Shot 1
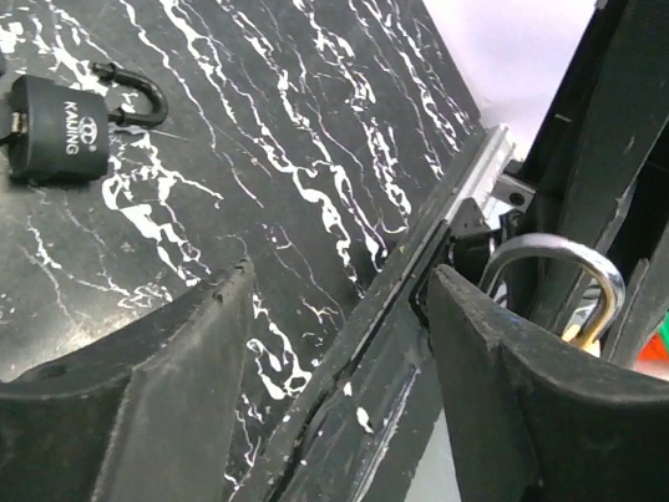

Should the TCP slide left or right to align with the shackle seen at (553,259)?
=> Hmm, right.
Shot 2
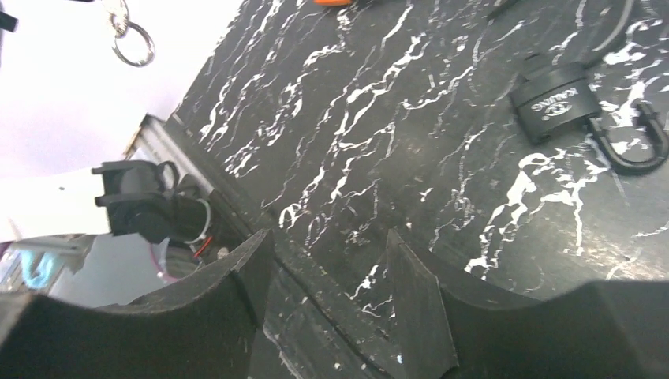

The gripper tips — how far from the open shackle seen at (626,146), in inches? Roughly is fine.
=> Distance is 10 inches.
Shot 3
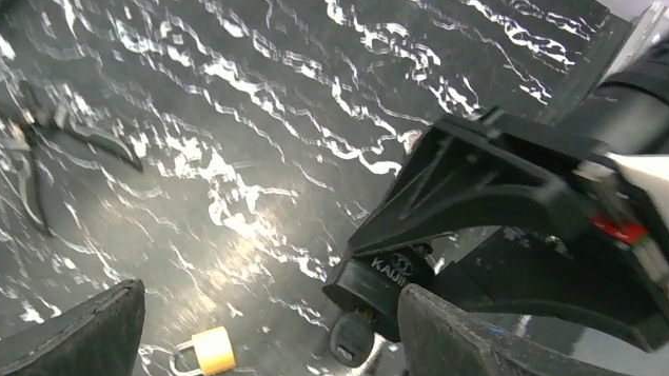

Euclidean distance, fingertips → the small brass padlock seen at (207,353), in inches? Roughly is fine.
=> 11 inches in a straight line.
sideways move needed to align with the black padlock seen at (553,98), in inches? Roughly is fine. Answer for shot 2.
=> Best guess: 7 inches to the right.
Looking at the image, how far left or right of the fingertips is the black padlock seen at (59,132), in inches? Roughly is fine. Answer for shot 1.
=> Maybe 6 inches to the left.
